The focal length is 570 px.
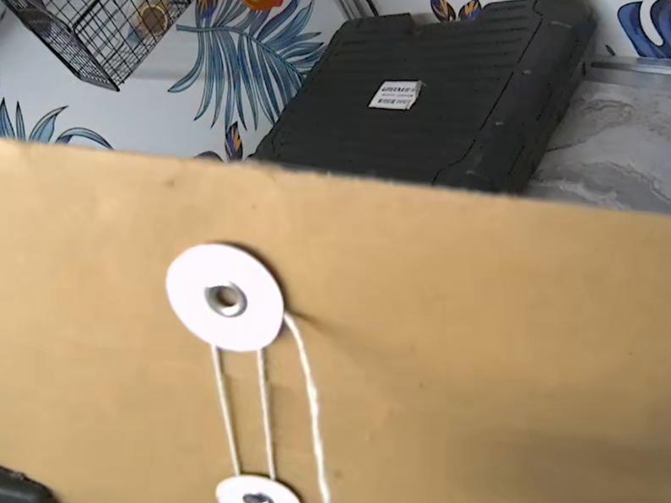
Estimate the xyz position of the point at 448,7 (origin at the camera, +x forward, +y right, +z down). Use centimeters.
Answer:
(81.1, 15.8, -31.6)

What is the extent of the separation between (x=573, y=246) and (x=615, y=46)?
0.67 m

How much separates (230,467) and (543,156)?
1.822 feet

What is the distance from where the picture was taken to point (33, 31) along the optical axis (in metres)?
0.63

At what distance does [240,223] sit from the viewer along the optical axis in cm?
10.5

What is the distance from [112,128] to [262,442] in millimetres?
679

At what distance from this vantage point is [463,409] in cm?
11.7

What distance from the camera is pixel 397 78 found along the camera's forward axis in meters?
0.71

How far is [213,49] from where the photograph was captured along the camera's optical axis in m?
0.79

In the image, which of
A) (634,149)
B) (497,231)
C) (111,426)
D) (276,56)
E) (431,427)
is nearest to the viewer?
(497,231)

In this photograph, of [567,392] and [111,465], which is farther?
[111,465]

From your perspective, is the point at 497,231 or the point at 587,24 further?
the point at 587,24

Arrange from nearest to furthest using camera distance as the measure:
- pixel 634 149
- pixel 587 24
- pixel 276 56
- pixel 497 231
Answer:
pixel 497 231 → pixel 634 149 → pixel 587 24 → pixel 276 56

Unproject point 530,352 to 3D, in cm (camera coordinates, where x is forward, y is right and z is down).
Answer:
(10.5, 3.7, 1.8)

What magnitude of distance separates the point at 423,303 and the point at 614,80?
0.63m

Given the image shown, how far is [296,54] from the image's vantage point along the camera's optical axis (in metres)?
0.88

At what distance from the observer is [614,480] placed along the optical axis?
11.9 centimetres

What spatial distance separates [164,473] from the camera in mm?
156

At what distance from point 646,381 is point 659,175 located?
1.655 ft

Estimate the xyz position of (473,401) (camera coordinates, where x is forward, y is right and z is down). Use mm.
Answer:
(115, 28, 29)

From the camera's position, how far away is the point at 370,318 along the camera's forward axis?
10.9 centimetres

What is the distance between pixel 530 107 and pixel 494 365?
20.79 inches

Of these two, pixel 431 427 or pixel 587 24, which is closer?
pixel 431 427
